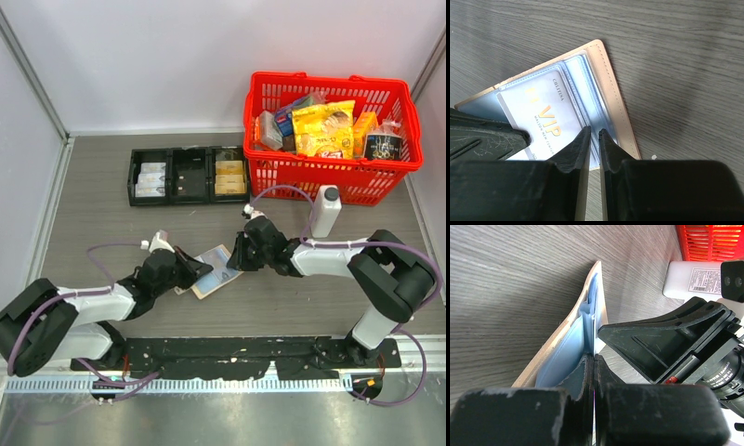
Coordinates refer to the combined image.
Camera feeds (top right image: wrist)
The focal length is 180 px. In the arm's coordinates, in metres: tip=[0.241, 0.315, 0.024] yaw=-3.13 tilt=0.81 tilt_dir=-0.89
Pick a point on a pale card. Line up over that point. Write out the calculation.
Pale card: pixel (542, 114)
Going straight down, the gripper lands at: (594, 131)
Error right in the picture ≈ -0.037 m
Error up in the picture ≈ 0.013 m
Picture right, in the arm's axes = (cos(yaw), sin(yaw)) = (cos(-3.13), sin(-3.13)) = (-1.000, -0.012)
Picture up, in the arm's axes = (-sin(yaw), cos(yaw)) = (0.012, -1.000)
Move = error right × picture right + error up × picture up = -0.037 × (-1.000, -0.012) + 0.013 × (0.012, -1.000) = (0.037, -0.013) m
Goal = tip + move = (0.241, 0.315) + (0.037, -0.013) = (0.278, 0.302) m
Length of the move = √(0.037² + (-0.013)²) = 0.039 m
Lined up before moving (within 0.02 m)? 0.039 ≥ 0.02, so no
